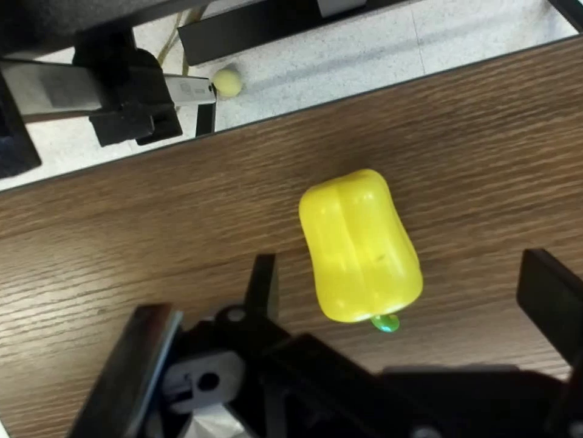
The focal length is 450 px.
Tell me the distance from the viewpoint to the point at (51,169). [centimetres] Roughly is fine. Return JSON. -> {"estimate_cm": 89}
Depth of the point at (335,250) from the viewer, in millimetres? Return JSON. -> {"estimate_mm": 164}
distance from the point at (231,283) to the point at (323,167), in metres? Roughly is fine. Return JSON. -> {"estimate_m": 0.07}
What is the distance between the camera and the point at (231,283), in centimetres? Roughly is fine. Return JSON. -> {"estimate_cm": 22}
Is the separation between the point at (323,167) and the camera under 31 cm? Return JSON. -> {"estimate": true}
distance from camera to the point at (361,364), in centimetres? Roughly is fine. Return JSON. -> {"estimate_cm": 23}
